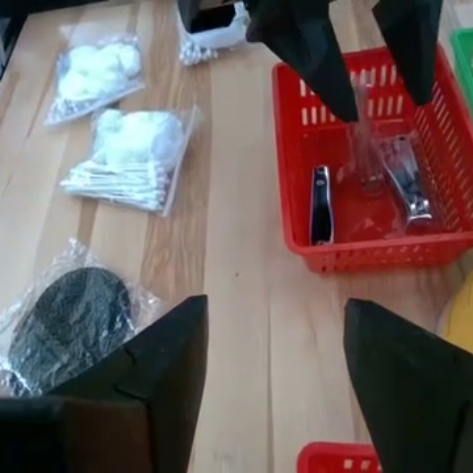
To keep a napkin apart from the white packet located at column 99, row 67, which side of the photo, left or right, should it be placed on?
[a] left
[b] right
[b] right
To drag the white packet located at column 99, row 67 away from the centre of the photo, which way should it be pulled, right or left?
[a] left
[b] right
[a] left
